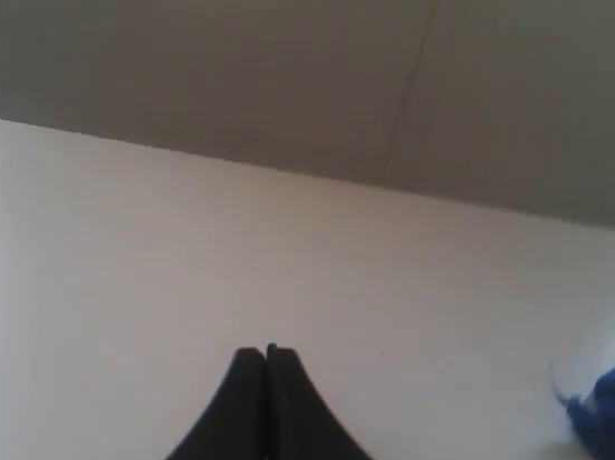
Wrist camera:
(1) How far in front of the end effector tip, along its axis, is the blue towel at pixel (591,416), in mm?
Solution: I'd say 227 mm.
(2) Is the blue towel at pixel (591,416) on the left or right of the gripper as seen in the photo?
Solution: I'm going with right.
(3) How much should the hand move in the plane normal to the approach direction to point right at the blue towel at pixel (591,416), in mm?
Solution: Shift 238 mm to the right and 184 mm down.
